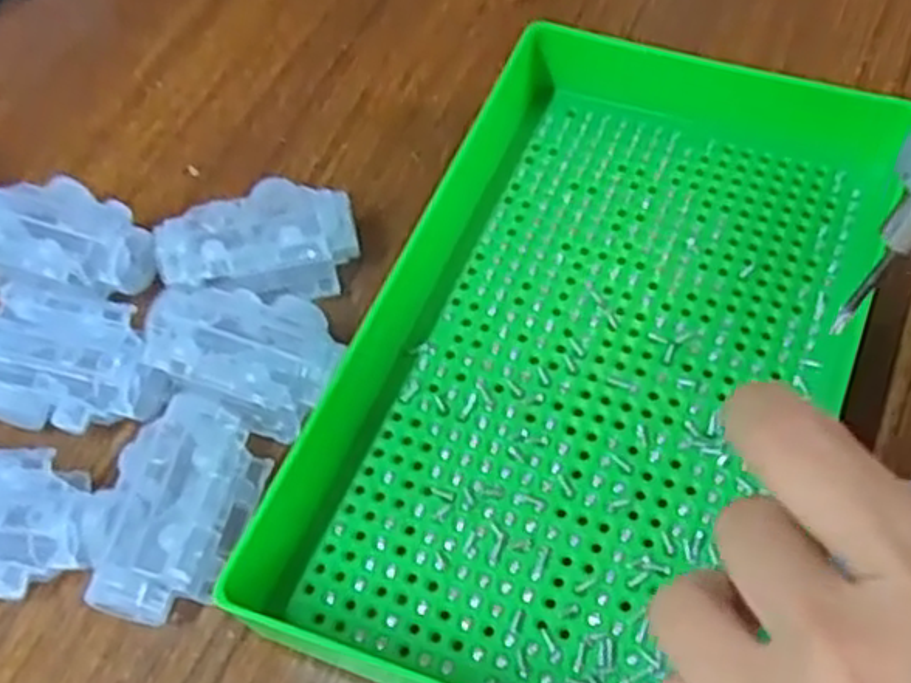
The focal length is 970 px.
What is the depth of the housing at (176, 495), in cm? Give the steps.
Opposite edges: (223, 407), (117, 617)
Physical size ≈ 7.4 cm
Size in the image = √((223 - 117)² + (617 - 407)²) = 235 px
Depth = focal length · physical size / size in the image = 970 · 7.4 / 235 = 30.5 cm
